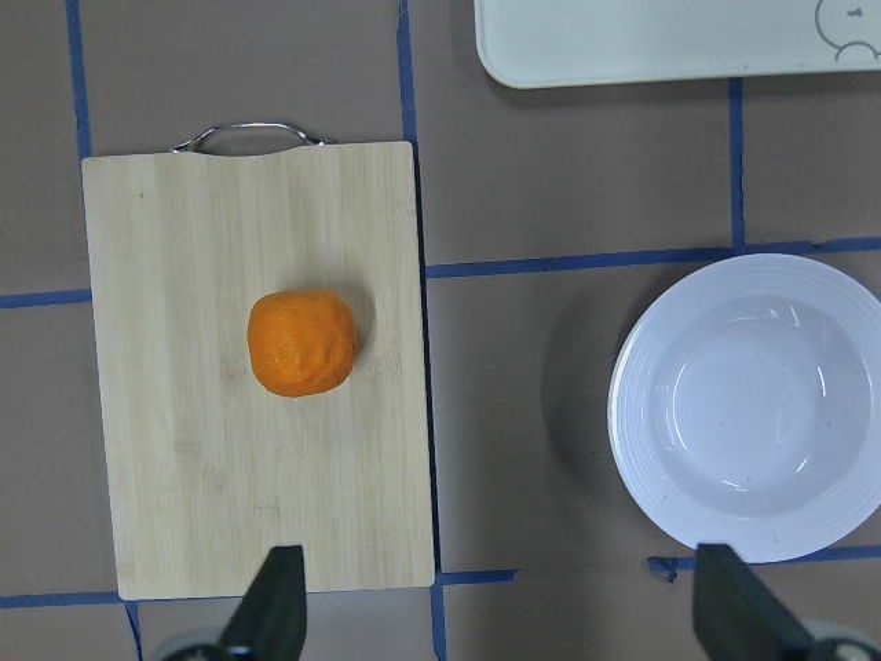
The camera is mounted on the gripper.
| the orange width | 70 millimeters. |
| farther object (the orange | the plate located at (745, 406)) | The plate. |
